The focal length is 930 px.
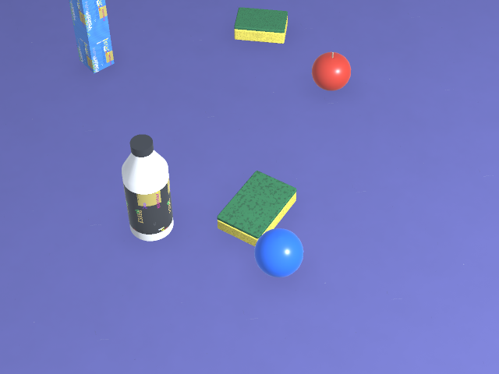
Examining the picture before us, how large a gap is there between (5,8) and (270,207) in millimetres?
688

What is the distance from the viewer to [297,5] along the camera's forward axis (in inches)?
66.02

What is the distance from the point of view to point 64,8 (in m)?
1.673

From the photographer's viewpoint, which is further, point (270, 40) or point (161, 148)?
point (270, 40)

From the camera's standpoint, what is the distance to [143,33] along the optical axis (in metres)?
1.623

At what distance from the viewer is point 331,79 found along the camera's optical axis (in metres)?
1.482

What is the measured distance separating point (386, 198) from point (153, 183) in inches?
14.02

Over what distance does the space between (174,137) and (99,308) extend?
33.4 cm

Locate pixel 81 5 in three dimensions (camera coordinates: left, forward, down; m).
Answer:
(0.263, 1.450, -0.285)

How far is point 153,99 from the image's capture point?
1509 millimetres

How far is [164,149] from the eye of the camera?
143.2 centimetres

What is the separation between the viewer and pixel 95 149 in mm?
1433

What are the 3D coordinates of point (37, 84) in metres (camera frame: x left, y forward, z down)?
(0.352, 1.534, -0.170)

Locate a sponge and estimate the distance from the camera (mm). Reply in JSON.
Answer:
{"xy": [260, 25], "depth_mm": 1590}

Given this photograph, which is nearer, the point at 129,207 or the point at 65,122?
the point at 129,207

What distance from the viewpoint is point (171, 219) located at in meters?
1.308

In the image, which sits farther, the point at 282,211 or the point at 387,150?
the point at 387,150

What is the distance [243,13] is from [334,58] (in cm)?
21.7
